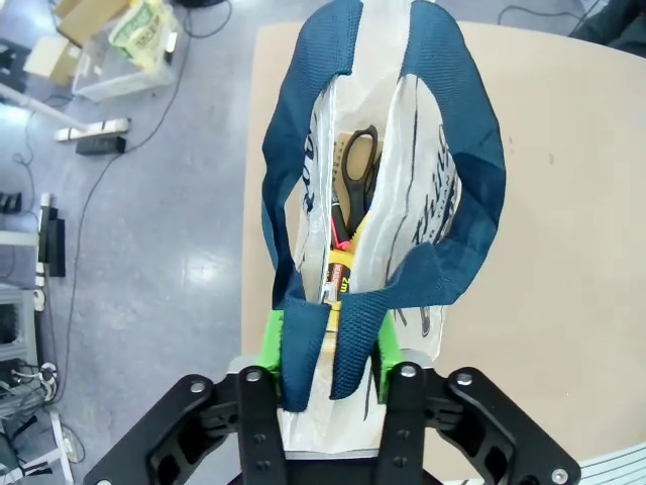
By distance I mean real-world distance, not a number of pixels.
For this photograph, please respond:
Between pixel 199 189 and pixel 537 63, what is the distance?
126.9 centimetres

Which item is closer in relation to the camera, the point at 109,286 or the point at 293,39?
the point at 293,39

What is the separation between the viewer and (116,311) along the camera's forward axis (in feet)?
4.708

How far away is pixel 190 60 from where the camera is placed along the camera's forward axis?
1.419 m

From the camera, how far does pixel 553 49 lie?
37.5 centimetres

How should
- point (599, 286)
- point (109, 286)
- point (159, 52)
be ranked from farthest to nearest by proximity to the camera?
point (109, 286)
point (159, 52)
point (599, 286)

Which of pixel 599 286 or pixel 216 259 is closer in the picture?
pixel 599 286

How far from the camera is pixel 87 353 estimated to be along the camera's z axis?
1.463 m

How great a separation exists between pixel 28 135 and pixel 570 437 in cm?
255.0

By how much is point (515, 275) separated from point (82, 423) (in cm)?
205.0

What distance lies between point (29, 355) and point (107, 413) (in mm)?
522

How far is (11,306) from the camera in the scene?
4.481 ft

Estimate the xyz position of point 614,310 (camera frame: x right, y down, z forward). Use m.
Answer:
(0.372, 0.081, 0.357)

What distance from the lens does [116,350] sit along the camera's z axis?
143.2 centimetres

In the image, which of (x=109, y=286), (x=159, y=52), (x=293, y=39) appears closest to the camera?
(x=293, y=39)

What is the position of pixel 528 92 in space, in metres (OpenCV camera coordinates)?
(0.259, -0.195, 0.382)

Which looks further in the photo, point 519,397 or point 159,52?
point 159,52

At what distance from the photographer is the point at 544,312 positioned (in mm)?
374

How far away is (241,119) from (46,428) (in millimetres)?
2064

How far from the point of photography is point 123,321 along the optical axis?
1.427 m

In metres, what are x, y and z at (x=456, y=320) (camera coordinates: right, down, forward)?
(0.151, 0.083, 0.389)

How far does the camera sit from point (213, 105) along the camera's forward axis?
1.393 meters

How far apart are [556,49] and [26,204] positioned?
7.542 ft
